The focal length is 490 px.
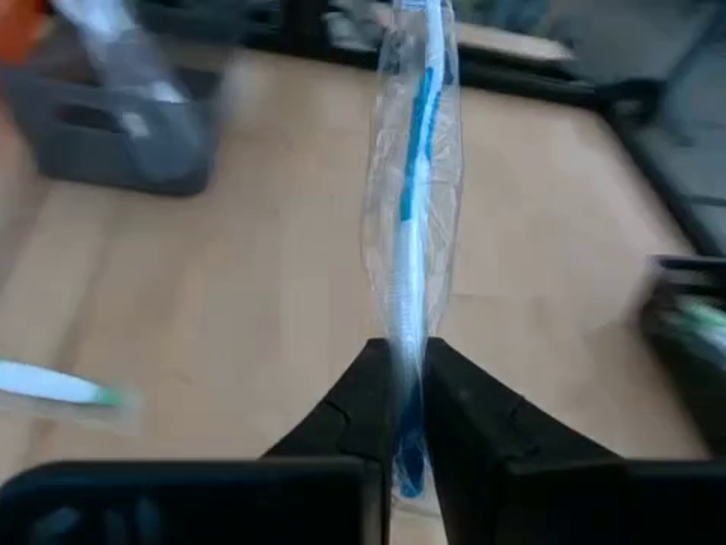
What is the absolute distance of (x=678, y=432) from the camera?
1.038 feet

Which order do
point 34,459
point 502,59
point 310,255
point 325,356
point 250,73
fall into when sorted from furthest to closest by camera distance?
1. point 502,59
2. point 250,73
3. point 310,255
4. point 325,356
5. point 34,459

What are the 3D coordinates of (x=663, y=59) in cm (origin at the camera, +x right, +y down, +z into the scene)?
(198.7, -140.8, 323.4)

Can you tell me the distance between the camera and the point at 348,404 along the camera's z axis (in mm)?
72

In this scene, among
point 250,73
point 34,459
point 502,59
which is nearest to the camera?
point 34,459

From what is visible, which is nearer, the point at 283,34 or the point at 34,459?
the point at 34,459

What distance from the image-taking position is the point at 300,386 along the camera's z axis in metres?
0.275

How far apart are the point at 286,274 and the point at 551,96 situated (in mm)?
436

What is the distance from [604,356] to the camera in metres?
0.345

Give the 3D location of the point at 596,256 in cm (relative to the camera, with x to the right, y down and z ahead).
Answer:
(20.0, -1.4, 41.8)

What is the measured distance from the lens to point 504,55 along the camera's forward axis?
60.5 cm

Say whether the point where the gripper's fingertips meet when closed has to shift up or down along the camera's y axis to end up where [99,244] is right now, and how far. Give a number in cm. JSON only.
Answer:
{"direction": "up", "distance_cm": 3.7}

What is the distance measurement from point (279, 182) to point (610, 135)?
412 mm

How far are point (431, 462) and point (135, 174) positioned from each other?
31.3 cm

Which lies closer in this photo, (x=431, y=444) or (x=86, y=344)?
(x=431, y=444)

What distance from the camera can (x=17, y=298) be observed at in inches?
10.55

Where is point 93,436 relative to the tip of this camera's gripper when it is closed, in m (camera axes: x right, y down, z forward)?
(-0.140, 0.060, 0.122)

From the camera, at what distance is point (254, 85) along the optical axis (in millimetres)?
468

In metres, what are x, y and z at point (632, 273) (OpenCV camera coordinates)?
(0.229, 0.001, 0.414)

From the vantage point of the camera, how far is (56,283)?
280 millimetres

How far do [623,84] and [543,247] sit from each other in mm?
313

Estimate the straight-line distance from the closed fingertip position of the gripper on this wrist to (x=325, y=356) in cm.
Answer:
18.8

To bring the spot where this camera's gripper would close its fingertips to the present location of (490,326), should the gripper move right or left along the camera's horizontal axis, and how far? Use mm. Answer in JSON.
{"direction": "right", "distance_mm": 79}

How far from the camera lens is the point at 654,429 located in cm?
31.4

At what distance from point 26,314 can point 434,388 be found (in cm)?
26.6

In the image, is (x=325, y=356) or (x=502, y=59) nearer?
(x=325, y=356)

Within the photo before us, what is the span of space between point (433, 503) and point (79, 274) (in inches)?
9.44
